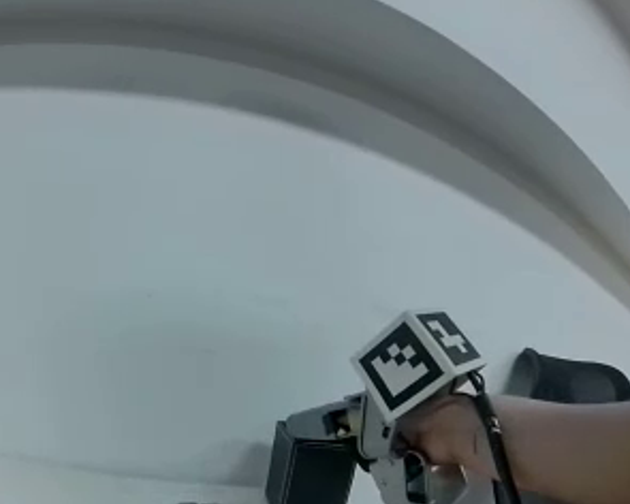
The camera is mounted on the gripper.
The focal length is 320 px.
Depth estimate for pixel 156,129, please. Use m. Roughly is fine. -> Around 0.44 meters
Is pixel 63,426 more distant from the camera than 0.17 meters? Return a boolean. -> True
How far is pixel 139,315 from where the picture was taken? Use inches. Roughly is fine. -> Around 15 inches
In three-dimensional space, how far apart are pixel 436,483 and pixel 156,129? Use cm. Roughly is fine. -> Around 54 centimeters
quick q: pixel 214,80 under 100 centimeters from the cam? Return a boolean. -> True
